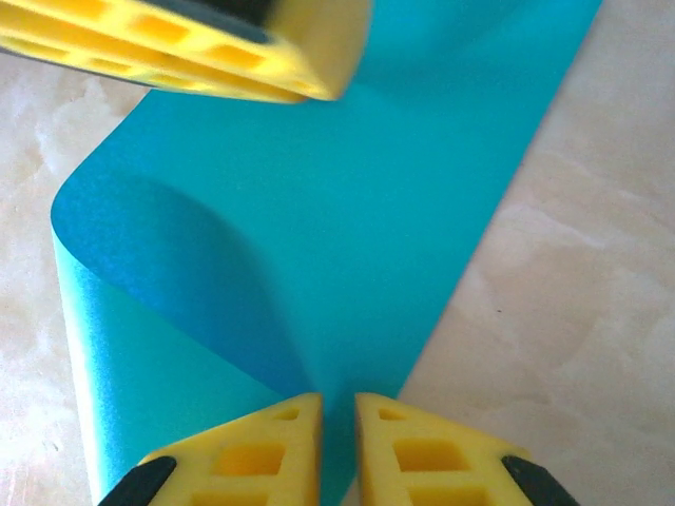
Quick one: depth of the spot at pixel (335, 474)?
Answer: 9.4 centimeters
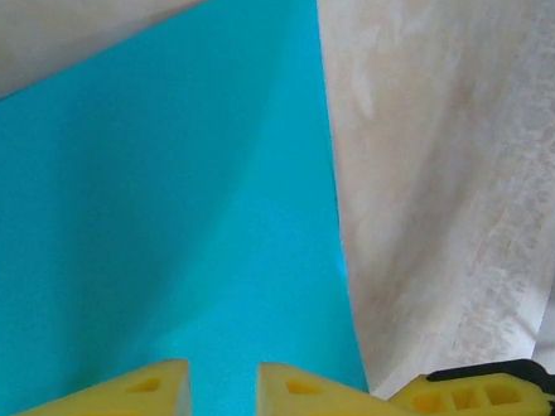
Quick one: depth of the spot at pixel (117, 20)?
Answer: 7.5 centimeters
